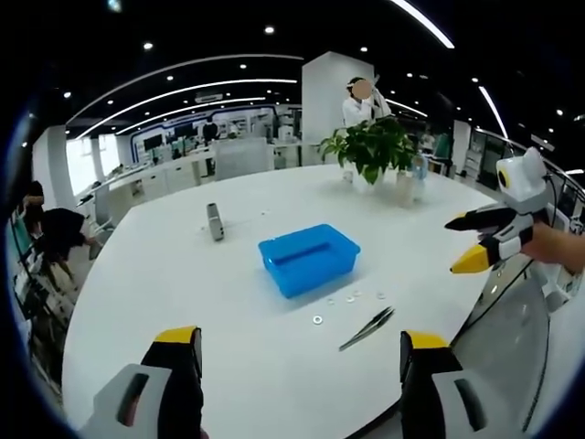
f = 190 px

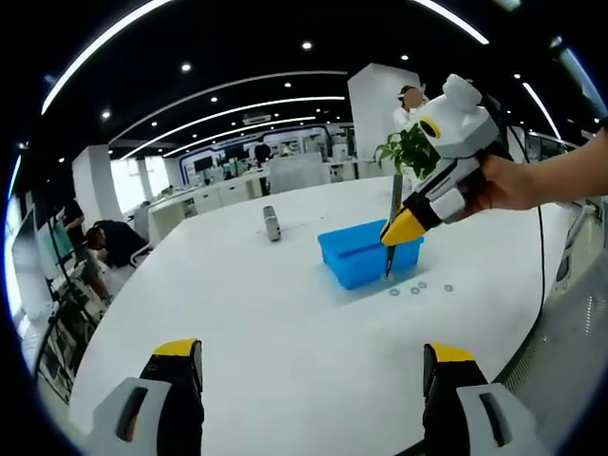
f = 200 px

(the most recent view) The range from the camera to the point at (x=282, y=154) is 489.1 centimeters.
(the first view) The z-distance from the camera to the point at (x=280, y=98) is 433.6 centimeters.
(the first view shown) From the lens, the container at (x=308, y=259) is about 41.8 centimeters away.
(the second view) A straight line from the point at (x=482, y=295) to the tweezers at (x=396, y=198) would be 23.1 centimeters long.
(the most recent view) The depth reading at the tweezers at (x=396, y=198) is 19.3 centimeters.
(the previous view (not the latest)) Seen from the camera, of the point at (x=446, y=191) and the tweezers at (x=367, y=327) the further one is the point at (x=446, y=191).
